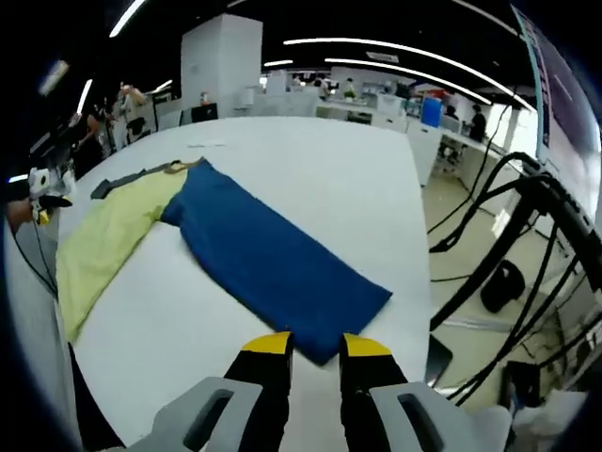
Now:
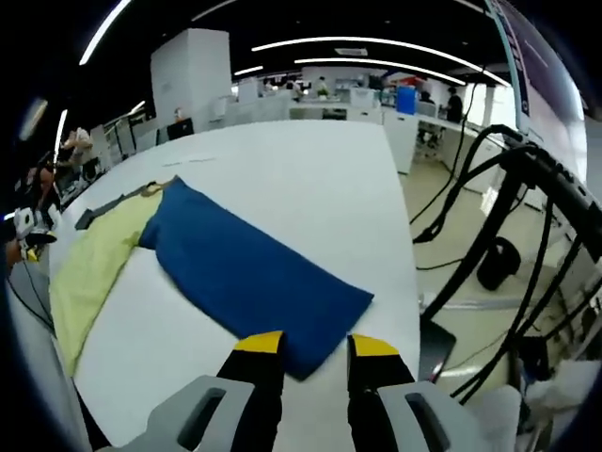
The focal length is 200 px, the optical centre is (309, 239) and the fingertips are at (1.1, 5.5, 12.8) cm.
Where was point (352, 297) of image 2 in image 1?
[370, 293]
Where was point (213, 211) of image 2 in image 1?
[240, 196]
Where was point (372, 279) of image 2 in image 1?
[390, 279]
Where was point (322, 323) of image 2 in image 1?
[342, 315]
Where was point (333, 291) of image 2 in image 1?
[352, 286]
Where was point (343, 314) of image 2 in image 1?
[360, 309]
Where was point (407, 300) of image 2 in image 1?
[421, 304]
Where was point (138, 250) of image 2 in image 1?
[160, 225]
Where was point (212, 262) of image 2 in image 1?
[238, 245]
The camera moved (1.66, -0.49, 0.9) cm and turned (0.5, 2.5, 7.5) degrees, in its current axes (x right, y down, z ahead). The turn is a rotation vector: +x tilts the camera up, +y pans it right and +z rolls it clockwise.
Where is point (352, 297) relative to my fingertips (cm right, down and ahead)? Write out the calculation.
Same point in image 1: (370, 293)
Lens distortion: too large to triangulate
Estimated depth ≈ 14.5 cm
Right of the camera ≈ 3.3 cm
Down from the camera ≈ 4.4 cm
Offset = (right, down, depth) - fingertips = (3.3, 4.4, 14.5) - (1.1, 5.5, 12.8) = (2.2, -1.1, 1.7) cm
Would closing now pinch that exact spot? no
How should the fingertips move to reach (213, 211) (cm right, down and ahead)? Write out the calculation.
Same point in image 1: (240, 196)
Lens distortion: too large to triangulate
Estimated depth ≈ 24.2 cm
Right of the camera ≈ -12.7 cm
Down from the camera ≈ -3.8 cm
Offset = (right, down, depth) - fingertips = (-12.7, -3.8, 24.2) - (1.1, 5.5, 12.8) = (-13.8, -9.3, 11.4) cm
Would closing now pinch that exact spot? no
